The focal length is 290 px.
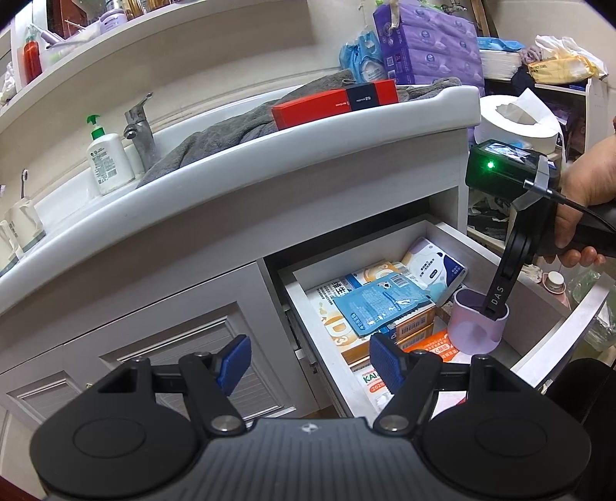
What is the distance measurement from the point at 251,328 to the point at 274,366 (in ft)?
0.269

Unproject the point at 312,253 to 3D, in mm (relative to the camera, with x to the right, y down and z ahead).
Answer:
(6, -18, 391)

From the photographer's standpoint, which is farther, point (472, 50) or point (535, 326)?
point (472, 50)

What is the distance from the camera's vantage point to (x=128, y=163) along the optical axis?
489mm

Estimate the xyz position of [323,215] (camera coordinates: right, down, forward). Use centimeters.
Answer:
(1.6, -5.2, 29.1)

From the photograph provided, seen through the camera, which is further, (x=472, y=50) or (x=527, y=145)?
(x=472, y=50)

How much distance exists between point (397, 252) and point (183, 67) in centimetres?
59.2

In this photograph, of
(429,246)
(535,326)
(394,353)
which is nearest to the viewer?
(394,353)

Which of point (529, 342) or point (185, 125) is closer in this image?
point (529, 342)

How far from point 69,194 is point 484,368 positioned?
75.3 centimetres

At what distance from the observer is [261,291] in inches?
12.45

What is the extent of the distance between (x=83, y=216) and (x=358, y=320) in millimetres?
560

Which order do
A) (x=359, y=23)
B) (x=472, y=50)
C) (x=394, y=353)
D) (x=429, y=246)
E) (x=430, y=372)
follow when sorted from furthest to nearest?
1. (x=359, y=23)
2. (x=472, y=50)
3. (x=429, y=246)
4. (x=394, y=353)
5. (x=430, y=372)

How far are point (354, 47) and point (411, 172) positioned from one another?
0.490 metres

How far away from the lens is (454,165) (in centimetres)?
31.6

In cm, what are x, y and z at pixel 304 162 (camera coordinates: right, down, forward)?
(-0.3, -9.0, 23.9)

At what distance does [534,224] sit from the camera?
15.1 cm

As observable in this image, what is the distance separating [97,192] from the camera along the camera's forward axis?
50.2 cm

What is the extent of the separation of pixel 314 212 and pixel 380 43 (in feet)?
1.692

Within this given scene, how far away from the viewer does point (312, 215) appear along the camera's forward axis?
28.7 cm

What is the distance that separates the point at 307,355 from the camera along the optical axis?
38.1 centimetres

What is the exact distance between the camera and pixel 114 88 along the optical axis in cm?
44.0

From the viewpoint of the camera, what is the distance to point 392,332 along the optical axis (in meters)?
0.331
